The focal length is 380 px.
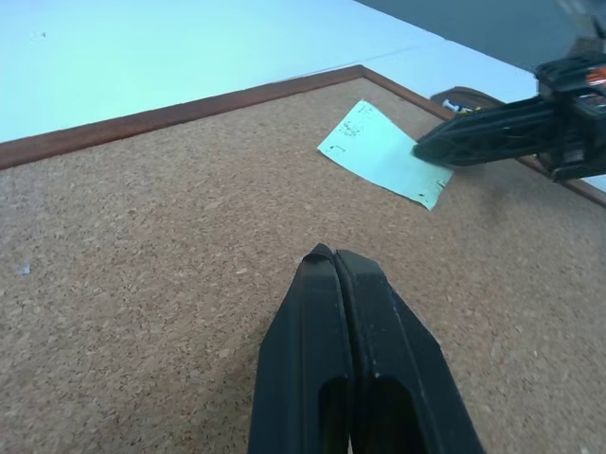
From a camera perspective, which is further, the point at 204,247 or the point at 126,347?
the point at 204,247

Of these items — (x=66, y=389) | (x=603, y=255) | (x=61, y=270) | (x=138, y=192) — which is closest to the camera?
(x=66, y=389)

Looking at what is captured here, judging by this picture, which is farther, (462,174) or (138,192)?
(462,174)

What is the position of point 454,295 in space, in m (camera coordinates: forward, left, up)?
(0.160, -0.065, -0.029)

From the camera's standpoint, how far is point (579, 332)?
0.522 feet

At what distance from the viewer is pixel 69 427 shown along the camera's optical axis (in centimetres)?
9.7

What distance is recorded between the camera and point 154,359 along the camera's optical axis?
0.115 metres

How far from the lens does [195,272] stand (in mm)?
142

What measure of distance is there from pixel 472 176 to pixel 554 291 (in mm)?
91

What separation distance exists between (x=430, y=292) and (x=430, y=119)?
0.180m

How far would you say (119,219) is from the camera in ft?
0.501

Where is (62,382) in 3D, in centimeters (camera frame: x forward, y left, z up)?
(10.5, 6.8, -4.4)

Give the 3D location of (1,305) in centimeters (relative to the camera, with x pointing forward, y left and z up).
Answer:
(11.7, 9.6, -2.4)

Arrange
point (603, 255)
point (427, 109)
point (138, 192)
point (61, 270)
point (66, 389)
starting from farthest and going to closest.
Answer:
point (427, 109) → point (603, 255) → point (138, 192) → point (61, 270) → point (66, 389)

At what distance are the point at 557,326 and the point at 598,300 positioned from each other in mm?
38

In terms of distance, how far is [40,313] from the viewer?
4.63 inches

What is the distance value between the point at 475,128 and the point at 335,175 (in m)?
0.084

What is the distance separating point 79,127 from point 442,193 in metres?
0.201

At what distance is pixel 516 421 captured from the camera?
0.124m

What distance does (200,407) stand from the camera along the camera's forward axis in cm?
10.8

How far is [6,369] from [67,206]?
0.070 metres

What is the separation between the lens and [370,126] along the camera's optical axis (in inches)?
10.23

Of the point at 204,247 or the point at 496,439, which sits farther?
the point at 204,247
